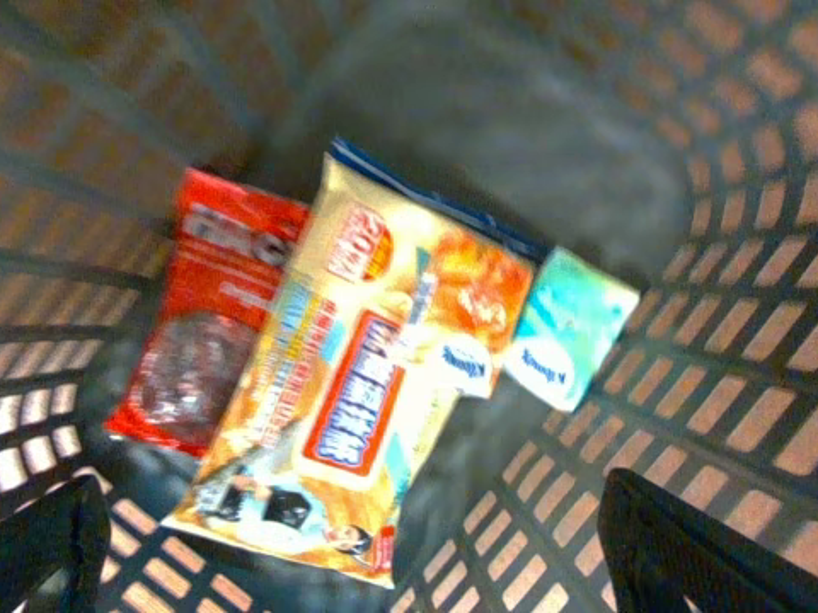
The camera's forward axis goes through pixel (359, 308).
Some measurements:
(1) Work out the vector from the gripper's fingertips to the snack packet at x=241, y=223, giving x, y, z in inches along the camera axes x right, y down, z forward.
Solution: (-2.4, -3.1, 7.8)
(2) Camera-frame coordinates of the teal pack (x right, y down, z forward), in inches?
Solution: (4.8, -0.1, 11.8)
